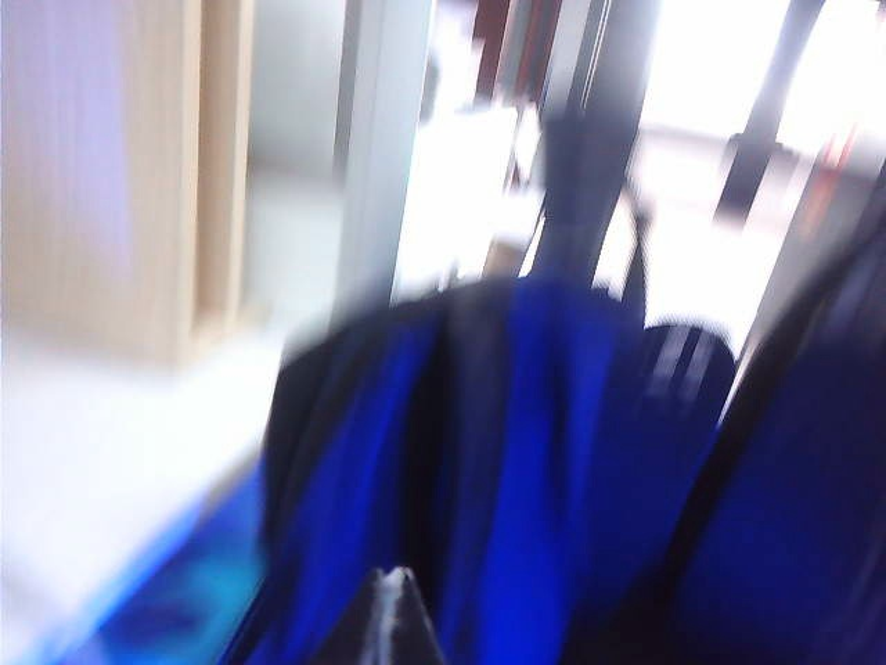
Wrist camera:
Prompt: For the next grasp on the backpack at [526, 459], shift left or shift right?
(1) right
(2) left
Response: 1

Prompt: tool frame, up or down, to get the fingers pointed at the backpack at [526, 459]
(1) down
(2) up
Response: 1

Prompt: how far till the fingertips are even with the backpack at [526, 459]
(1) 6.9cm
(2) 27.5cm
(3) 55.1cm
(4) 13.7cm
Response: 2

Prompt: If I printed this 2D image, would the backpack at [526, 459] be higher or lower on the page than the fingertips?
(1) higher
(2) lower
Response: 1

